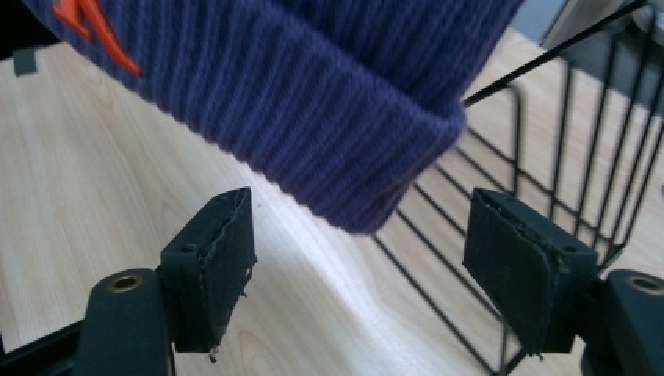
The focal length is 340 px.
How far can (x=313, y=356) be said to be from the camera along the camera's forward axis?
0.749 feet

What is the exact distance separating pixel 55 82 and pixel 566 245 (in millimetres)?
474

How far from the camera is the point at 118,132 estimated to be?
0.330m

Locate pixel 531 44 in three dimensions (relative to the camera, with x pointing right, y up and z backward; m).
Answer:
(0.254, 0.182, -0.425)

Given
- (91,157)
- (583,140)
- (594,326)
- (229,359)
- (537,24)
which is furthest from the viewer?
(537,24)

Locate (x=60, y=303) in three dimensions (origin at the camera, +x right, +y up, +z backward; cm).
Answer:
(-19.4, -8.2, -24.2)

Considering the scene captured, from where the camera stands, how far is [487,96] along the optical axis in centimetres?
36.5

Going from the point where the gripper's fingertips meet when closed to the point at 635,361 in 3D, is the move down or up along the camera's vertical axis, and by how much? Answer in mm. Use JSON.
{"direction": "down", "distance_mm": 19}

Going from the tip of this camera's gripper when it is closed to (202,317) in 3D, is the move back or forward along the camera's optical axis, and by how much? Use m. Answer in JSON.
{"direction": "back", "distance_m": 0.052}

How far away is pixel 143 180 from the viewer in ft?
0.985

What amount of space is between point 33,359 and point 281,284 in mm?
162

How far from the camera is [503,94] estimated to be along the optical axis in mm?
374

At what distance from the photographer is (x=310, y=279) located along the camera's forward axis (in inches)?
10.12

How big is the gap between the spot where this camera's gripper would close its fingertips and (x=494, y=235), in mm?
41

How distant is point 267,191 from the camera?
0.298 metres

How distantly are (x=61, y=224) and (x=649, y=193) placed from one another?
51.2cm

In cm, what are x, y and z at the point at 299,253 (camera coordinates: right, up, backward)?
(-2.4, -5.1, -26.8)

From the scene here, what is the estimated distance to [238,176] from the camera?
0.306m

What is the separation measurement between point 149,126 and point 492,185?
1.093ft

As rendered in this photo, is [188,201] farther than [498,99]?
No

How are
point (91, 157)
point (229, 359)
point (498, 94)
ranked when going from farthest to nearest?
point (498, 94)
point (91, 157)
point (229, 359)

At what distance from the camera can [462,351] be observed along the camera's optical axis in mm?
232

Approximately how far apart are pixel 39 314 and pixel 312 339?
193 mm

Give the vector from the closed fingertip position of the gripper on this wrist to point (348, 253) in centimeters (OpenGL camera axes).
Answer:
(0.5, -4.3, -15.7)

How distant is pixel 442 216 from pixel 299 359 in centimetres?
15.9

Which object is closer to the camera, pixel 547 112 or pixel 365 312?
pixel 365 312

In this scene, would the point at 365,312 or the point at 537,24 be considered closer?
the point at 365,312
